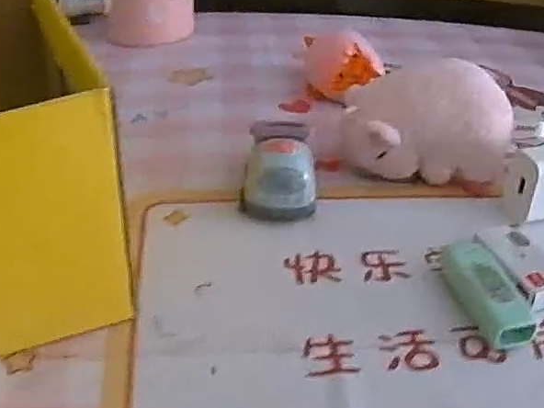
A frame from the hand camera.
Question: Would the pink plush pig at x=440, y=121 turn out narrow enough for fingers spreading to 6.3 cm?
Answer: No.

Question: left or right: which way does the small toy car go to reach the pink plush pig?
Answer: right

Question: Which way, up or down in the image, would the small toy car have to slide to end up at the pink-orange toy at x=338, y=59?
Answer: up

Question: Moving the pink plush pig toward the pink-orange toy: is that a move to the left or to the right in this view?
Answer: left

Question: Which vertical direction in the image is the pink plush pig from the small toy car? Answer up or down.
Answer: up

